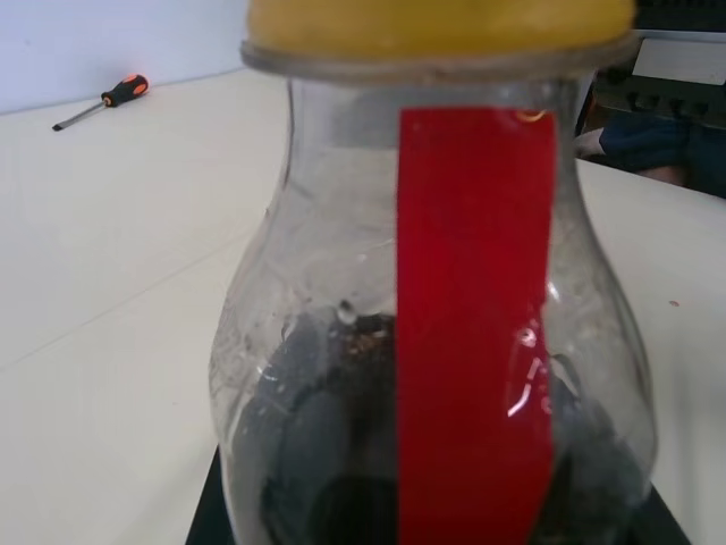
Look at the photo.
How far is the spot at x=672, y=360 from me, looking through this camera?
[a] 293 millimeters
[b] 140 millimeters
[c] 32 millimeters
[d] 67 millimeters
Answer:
a
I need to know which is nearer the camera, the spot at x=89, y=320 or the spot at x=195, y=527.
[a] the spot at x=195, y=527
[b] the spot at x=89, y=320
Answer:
a
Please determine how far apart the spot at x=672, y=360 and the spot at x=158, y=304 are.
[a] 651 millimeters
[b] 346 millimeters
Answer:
b
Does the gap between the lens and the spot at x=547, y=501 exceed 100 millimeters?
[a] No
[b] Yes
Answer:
a
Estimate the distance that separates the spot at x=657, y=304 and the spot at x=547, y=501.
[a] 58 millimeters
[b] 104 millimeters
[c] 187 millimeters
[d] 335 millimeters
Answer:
d
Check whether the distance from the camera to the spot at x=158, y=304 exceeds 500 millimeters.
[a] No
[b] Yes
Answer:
a
